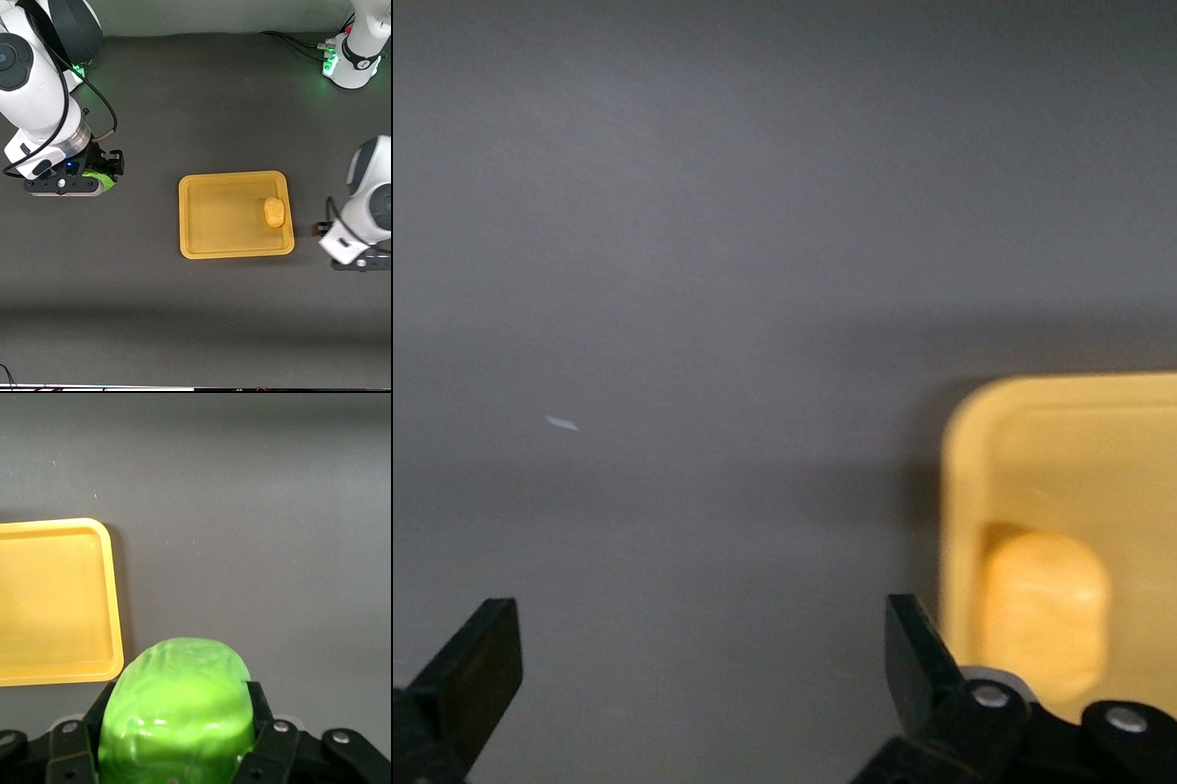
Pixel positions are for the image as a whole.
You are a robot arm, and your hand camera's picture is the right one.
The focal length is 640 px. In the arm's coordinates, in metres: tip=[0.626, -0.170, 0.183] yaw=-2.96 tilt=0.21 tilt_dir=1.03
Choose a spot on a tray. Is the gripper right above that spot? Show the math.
Tray: pixel (1164, 474)
Spot straight below the gripper: (774, 427)
Gap right in the image ~ 0.202 m
Gap up in the image ~ -0.020 m
Image right, in the arm's axes = (cos(yaw), sin(yaw)) = (cos(-2.96), sin(-2.96)) = (-0.984, -0.181)
Image up, in the arm's axes = (-sin(yaw), cos(yaw)) = (0.181, -0.984)
Move = gap right * image right + gap up * image up = 0.202 * (-0.984, -0.181) + (-0.020) * (0.181, -0.984) = (-0.202, -0.017) m
Goal = tip + move = (0.626, -0.170) + (-0.202, -0.017) = (0.424, -0.187) m
Distance to move = sqrt((-0.202)**2 + (-0.017)**2) = 0.203 m
Lined up (within 0.02 m)? 0.203 >= 0.02, so no
